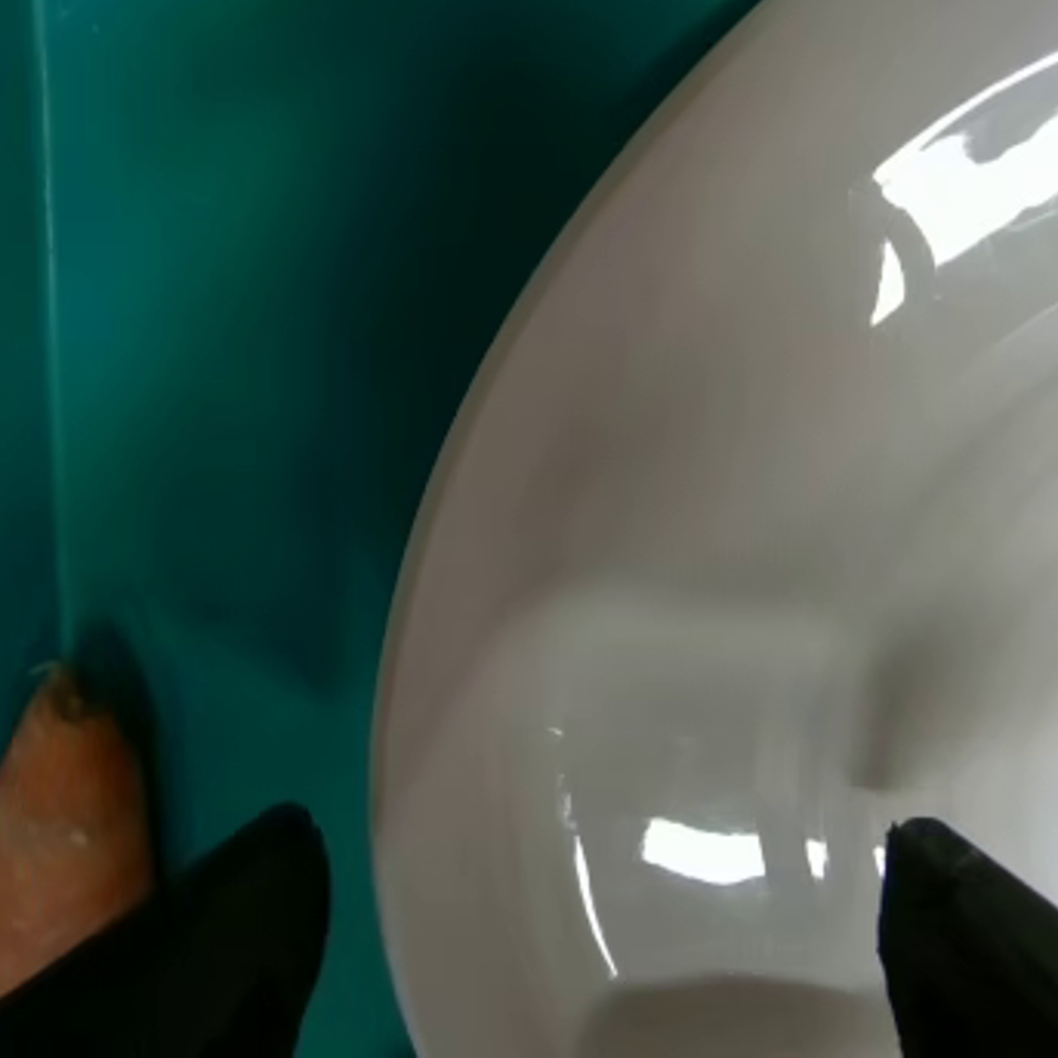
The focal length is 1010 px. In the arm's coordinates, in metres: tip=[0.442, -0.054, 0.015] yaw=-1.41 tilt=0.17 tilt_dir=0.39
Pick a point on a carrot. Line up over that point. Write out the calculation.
Carrot: at (66, 843)
Where the gripper would land: (603, 801)
Offset right in the image ≈ -0.054 m
Offset up in the image ≈ -0.003 m
Image right, in the arm's axes = (cos(yaw), sin(yaw)) = (cos(-1.41), sin(-1.41)) = (0.160, -0.987)
Image up, in the arm's axes = (-sin(yaw), cos(yaw)) = (0.987, 0.160)
Move = offset right × image right + offset up × image up = -0.054 × (0.160, -0.987) + (-0.003) × (0.987, 0.160) = (-0.012, 0.053) m
Target = tip + move = (0.442, -0.054) + (-0.012, 0.053) = (0.430, -0.001) m
Distance to move = √((-0.012)² + 0.053²) = 0.054 m
Lined up before the move (within 0.02 m)? 0.054 ≥ 0.02, so no
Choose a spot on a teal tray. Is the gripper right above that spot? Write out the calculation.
Teal tray: at (177, 183)
Where the gripper would land: (603, 801)
Offset right in the image ≈ -0.041 m
Offset up in the image ≈ 0.061 m
Image right, in the arm's axes = (cos(yaw), sin(yaw)) = (cos(-1.41), sin(-1.41)) = (0.160, -0.987)
Image up, in the arm's axes = (-sin(yaw), cos(yaw)) = (0.987, 0.160)
Move = offset right × image right + offset up × image up = -0.041 × (0.160, -0.987) + 0.061 × (0.987, 0.160) = (0.054, 0.050) m
Target = tip + move = (0.442, -0.054) + (0.054, 0.050) = (0.496, -0.004) m
Distance to move = √(0.054² + 0.050²) = 0.074 m
Lined up (within 0.02 m)? 0.074 ≥ 0.02, so no
